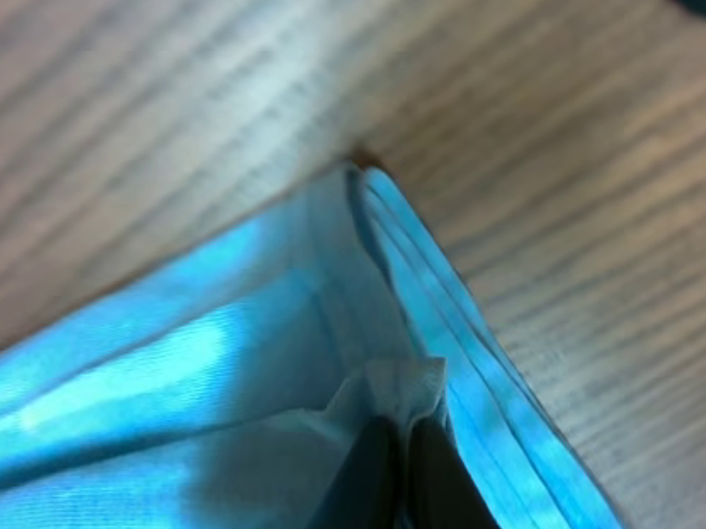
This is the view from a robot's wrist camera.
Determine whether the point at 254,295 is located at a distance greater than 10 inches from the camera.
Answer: No.
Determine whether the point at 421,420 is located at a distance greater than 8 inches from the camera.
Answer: No.
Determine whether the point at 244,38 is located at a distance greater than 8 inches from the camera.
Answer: No.
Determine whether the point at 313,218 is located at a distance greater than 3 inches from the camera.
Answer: Yes.
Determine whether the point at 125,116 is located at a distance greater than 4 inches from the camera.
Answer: Yes.
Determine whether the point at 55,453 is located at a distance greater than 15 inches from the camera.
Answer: No.
